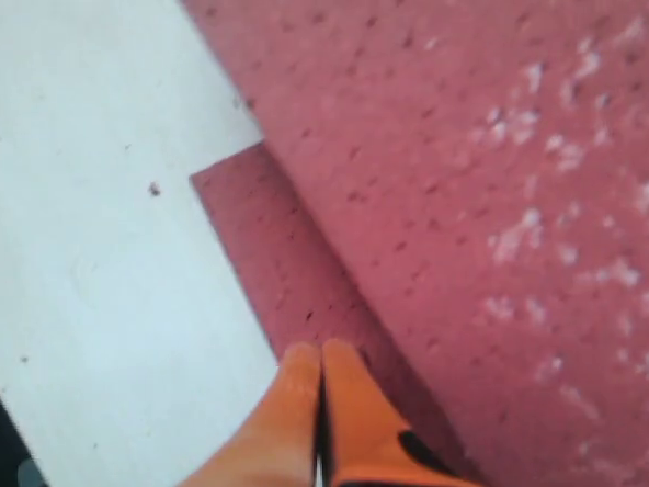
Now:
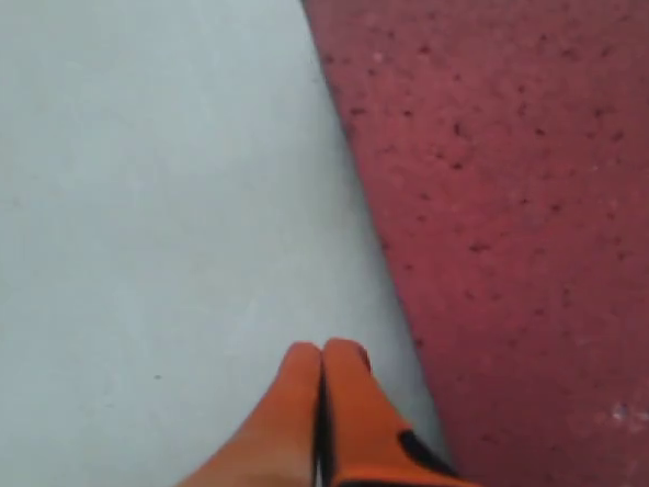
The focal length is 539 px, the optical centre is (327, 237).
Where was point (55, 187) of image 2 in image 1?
out of view
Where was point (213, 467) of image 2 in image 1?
on the gripper
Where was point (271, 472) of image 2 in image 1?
on the gripper
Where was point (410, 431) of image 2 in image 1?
on the gripper
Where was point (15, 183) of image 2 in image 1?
out of view
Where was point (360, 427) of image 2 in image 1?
on the gripper
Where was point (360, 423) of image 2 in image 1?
on the gripper
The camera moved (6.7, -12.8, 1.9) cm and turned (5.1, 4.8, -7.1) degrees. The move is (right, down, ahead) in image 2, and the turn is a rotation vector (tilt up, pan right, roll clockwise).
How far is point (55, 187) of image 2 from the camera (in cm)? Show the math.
In image 1: out of view, so can't triangulate
Depth ≈ 15.1 cm
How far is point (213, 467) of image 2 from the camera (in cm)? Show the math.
In image 1: it moves with the camera, so can't triangulate
Depth ≈ 7.0 cm
